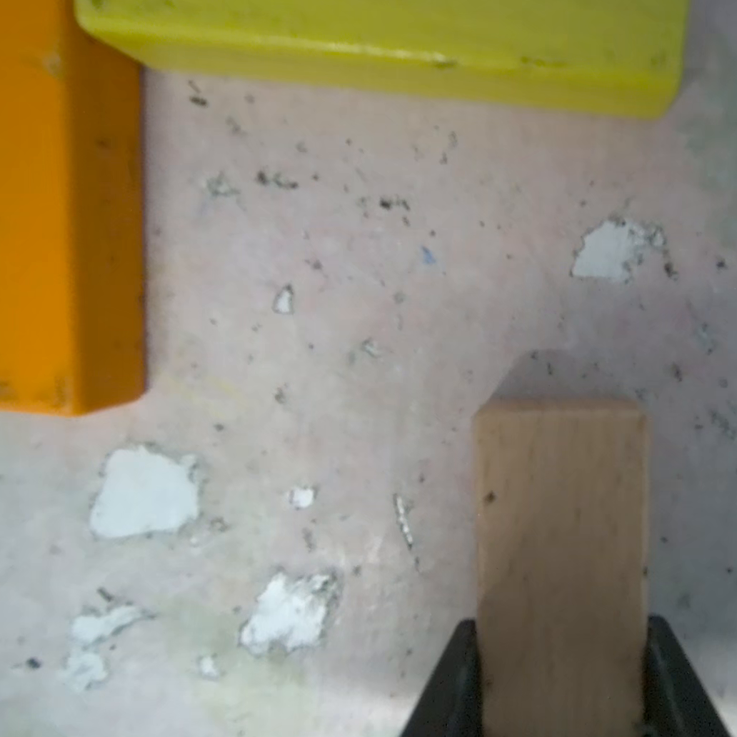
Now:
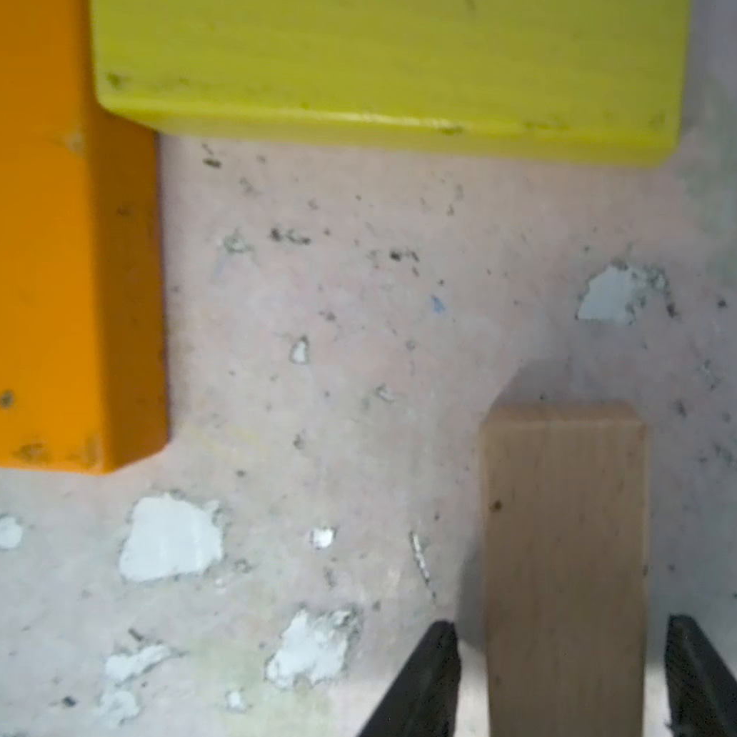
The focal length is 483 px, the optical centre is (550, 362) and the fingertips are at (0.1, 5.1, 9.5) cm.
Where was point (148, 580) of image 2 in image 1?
[120, 537]
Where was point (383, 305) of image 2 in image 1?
[372, 255]
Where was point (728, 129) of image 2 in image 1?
[731, 83]
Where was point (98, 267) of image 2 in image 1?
[75, 196]
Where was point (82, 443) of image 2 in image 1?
[51, 383]
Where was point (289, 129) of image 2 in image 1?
[278, 63]
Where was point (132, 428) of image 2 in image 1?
[105, 371]
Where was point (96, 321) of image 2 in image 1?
[71, 253]
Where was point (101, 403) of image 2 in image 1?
[72, 342]
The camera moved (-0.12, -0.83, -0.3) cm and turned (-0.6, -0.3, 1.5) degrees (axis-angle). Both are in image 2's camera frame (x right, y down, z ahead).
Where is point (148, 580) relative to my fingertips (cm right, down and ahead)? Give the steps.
Same point in image 1: (120, 537)
Lens distortion: small
Without the rotation = (120, 537) rotated by (0.6, 0.3, -1.5) degrees = (131, 542)
Parallax in y = 542 - 580 = -38 px
Pixels from centre = 542 - 362 = 180 px
Depth = (focal length * move down - pixels from centre * move ahead) / parallax = (483 * (-0.83) - 180 * (-0.3)) / (-38) = (-400.89 - (-54)) / (-38) = -346.89 / (-38) = 9.1 cm
Right of the camera: about -7.6 cm
Down from the camera: about 3.9 cm
From the fingertips = (right, down, depth) - fingertips = (-7.6, 3.9, 9.1) - (0.1, 5.1, 9.5) = (-7.7, -1.2, -0.4) cm
Between the fingers? no
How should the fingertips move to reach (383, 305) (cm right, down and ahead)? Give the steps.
Same point in image 1: (372, 255)
Lens distortion: small
Without the rotation = (372, 255) rotated by (0.6, 0.3, -1.5) degrees = (372, 255)
Parallax in y = 255 - 305 = -50 px
Pixels from centre = 255 - 362 = -107 px
Depth = (focal length * move down - pixels from centre * move ahead) / parallax = (483 * (-0.83) - (-107) * (-0.3)) / (-50) = (-400.89 - 32.1) / (-50) = -432.99 / (-50) = 8.7 cm
Right of the camera = (x - centre x) * depth / focal length = (383 - 550) * 8.7 / 483 = -3.0 cm
Down from the camera = (y - centre y) * depth / focal length = (305 - 362) * 8.7 / 483 = -1.0 cm
From the fingertips = (right, down, depth) - fingertips = (-3.0, -1.0, 8.7) - (0.1, 5.1, 9.5) = (-3.1, -6.1, -0.8) cm
Between the fingers? no
